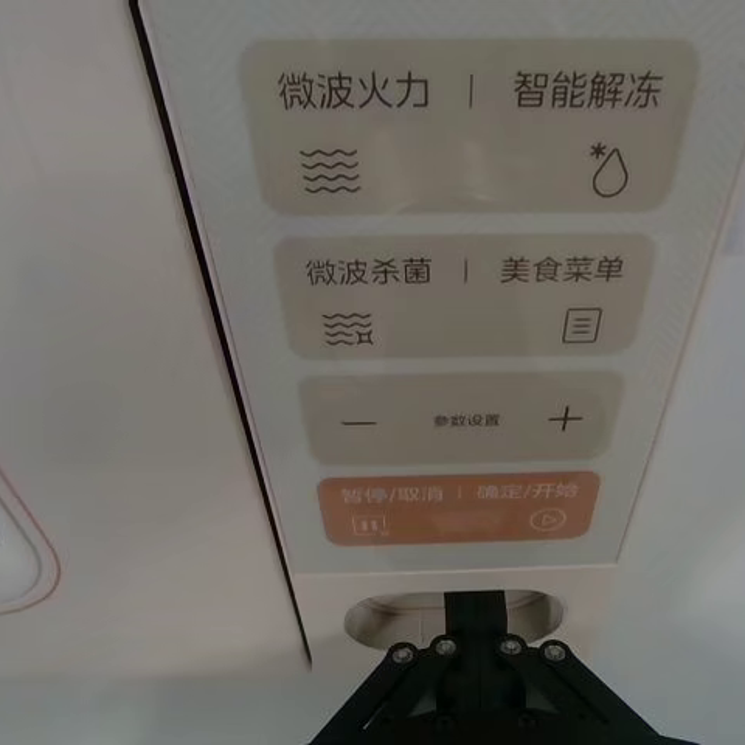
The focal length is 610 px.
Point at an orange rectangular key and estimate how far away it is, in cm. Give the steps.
Location: (458, 508)
Endpoints: (322, 512), (595, 505)
Size in the image = √((595 − 322)² + (512 − 505)²) = 273 px
Physical size ≈ 5.8 cm
Depth = focal length × physical size ÷ size in the image = 610 × 5.8 ÷ 273 = 13.0 cm
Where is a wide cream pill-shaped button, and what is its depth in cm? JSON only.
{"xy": [390, 616], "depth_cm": 17.3}
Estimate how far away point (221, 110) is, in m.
0.078
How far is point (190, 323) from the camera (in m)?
0.098
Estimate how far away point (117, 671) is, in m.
0.177
